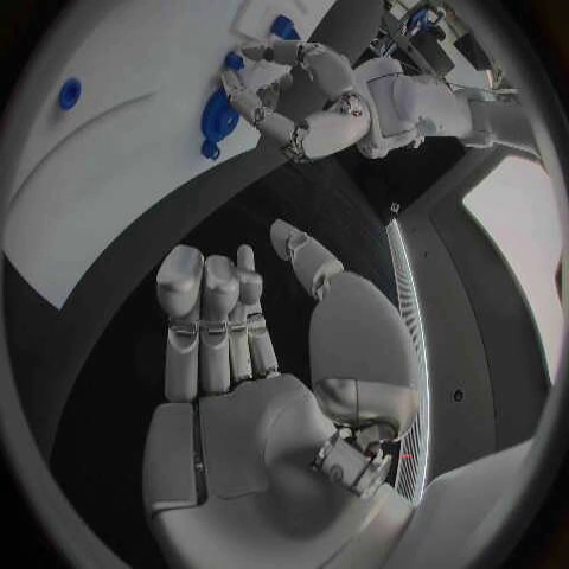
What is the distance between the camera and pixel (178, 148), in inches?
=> The depth is 5.0 in.
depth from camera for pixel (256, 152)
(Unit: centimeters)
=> The depth is 32.7 cm.
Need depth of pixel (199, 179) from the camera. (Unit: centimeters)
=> Its depth is about 21.2 cm.
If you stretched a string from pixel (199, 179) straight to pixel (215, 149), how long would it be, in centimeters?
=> Close to 6.4 cm.
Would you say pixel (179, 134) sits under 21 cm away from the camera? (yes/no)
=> Yes.
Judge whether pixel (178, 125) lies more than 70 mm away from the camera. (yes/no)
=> Yes.
